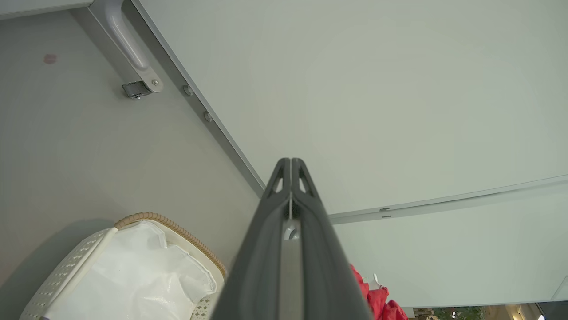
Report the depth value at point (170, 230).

39.2 centimeters

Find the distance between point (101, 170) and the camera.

43.5 centimeters

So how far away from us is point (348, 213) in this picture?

89.6 centimeters

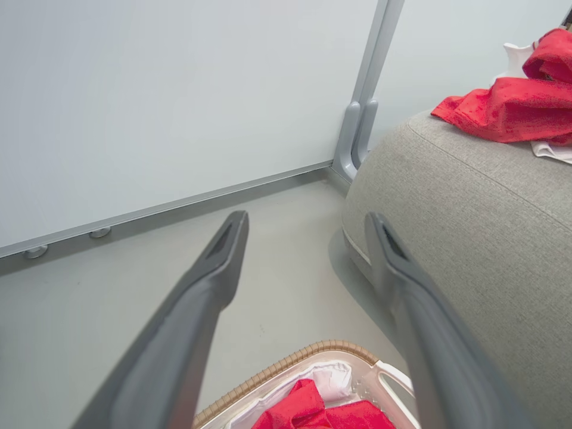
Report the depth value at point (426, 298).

7.1 centimeters

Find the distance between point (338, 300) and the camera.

55.7 centimeters

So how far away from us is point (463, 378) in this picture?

5.4 centimeters

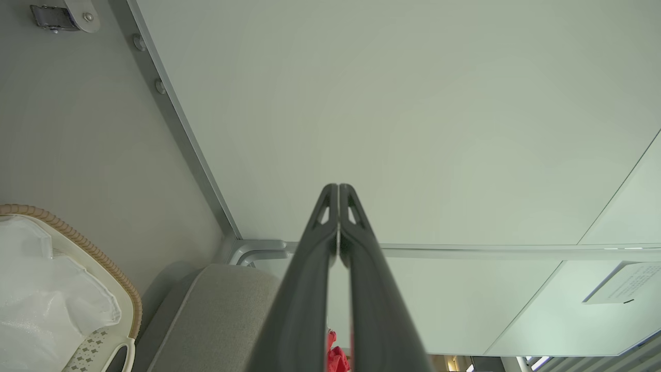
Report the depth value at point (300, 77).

54.6 centimeters

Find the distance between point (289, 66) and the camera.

53.2 centimeters

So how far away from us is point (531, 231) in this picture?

75.9 centimeters

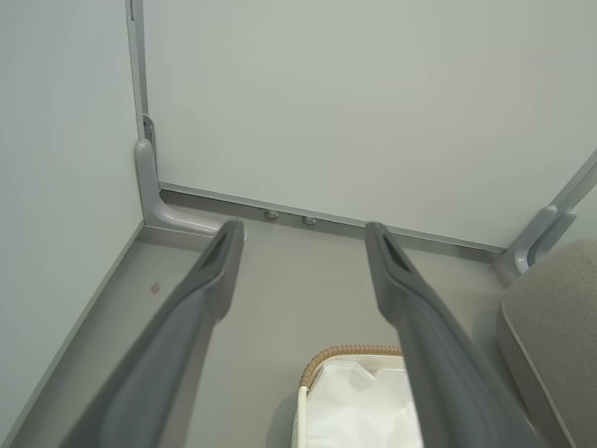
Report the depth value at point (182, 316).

7.2 centimeters

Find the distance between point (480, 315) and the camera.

73.8 centimeters

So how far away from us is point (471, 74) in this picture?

55.3 centimeters

